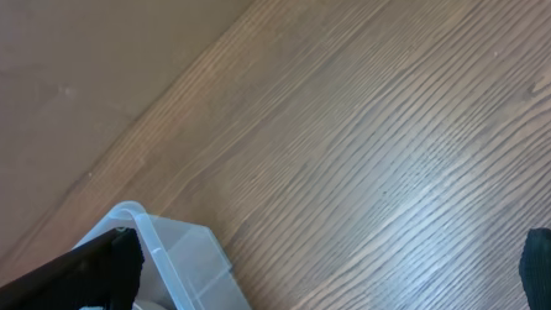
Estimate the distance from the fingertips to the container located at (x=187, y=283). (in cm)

About 34.7 cm.

